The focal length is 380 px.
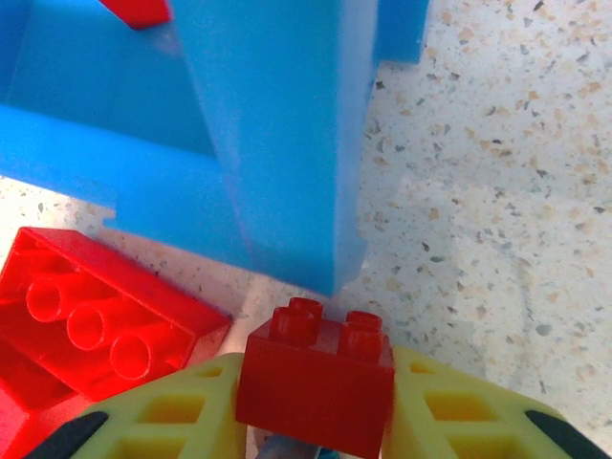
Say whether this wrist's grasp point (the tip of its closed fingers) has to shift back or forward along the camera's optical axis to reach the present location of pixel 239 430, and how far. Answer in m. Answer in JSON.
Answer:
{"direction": "back", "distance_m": 0.027}

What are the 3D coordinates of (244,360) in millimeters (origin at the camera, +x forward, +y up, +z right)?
(82, -28, -14)

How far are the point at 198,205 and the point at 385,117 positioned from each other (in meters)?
0.070

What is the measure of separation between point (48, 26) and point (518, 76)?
157mm

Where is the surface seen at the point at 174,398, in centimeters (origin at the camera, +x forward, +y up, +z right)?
(7.0, -3.1, -2.5)

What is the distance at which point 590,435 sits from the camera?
92 mm

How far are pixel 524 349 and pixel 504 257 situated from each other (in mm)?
24

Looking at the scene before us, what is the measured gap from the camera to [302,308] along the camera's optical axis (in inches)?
3.65

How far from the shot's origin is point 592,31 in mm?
96

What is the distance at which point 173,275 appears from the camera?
0.120m

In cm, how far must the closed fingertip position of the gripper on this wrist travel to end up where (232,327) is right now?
3.3

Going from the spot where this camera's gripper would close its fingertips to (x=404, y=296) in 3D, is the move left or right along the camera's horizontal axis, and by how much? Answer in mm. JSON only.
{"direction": "right", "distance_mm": 25}

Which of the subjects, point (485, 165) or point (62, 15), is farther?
point (62, 15)

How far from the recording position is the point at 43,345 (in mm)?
104

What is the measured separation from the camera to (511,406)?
6.4 centimetres

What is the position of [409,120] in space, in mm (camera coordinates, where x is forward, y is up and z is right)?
(106, 32, 29)

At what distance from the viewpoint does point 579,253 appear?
9.5 centimetres

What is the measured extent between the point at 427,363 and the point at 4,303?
0.116m

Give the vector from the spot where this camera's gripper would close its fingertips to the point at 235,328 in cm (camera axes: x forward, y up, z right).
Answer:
(2.2, 0.5, -2.3)

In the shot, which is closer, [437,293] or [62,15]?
[437,293]

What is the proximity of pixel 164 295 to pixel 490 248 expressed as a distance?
9.1cm

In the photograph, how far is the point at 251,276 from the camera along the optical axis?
0.375 feet

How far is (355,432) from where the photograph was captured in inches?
3.07

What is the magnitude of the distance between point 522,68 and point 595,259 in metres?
0.053
